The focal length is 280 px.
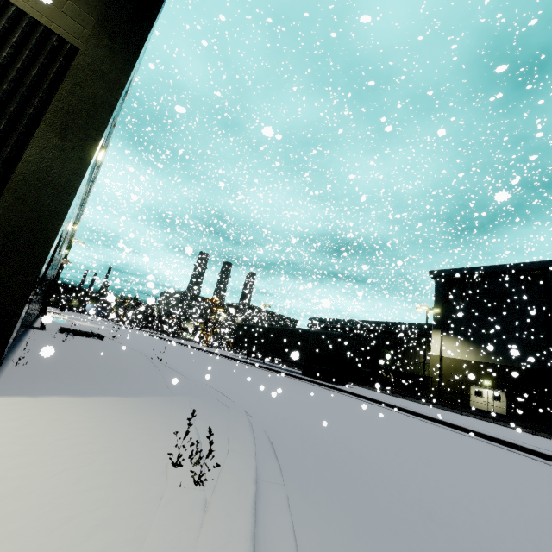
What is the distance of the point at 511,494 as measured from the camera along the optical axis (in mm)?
4891

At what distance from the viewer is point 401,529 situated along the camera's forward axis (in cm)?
293

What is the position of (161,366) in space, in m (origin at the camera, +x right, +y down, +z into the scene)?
(-3.83, 3.05, 9.25)

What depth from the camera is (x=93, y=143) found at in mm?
4293

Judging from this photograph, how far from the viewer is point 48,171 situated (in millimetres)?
3918

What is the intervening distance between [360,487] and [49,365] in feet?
21.1

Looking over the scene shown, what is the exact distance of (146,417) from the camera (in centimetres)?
389

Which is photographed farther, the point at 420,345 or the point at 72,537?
the point at 420,345

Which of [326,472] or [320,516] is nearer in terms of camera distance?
[320,516]

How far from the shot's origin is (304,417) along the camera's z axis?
7.65 metres

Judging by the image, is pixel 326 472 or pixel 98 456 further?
pixel 326 472

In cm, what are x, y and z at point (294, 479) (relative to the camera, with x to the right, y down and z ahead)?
(24, 263, 358)

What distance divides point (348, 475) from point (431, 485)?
154 centimetres

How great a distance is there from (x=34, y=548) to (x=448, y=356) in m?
38.5

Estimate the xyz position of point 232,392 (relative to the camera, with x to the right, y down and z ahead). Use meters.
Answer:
(-1.42, 3.81, 8.99)

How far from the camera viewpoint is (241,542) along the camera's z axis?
1.76 meters

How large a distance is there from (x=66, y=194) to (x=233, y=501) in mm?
4430

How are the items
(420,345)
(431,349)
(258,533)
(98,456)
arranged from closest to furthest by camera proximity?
(258,533)
(98,456)
(431,349)
(420,345)

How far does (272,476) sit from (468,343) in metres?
35.8

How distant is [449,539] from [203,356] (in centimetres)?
2213

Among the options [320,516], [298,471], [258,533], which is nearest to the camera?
[258,533]

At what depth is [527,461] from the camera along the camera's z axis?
8156 mm

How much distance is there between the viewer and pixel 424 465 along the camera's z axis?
549 centimetres
